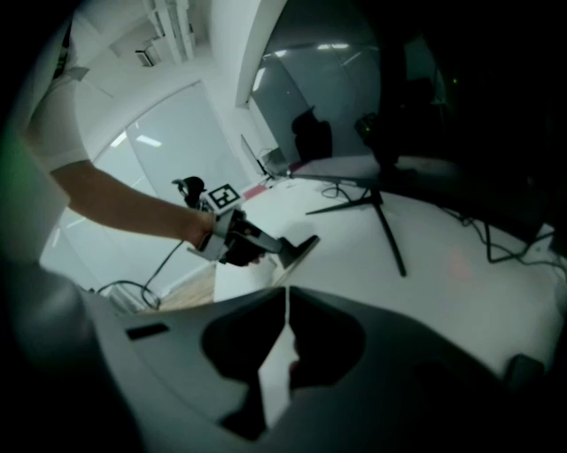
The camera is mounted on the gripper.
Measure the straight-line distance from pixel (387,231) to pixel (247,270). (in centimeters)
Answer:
approximately 34 centimeters
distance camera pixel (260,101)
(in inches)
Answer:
approximately 13 inches
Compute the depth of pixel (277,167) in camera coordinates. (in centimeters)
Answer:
approximately 113 centimeters
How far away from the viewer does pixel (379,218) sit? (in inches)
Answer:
approximately 11 inches
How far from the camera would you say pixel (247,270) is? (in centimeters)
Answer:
approximately 34 centimeters
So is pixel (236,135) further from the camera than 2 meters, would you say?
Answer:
no
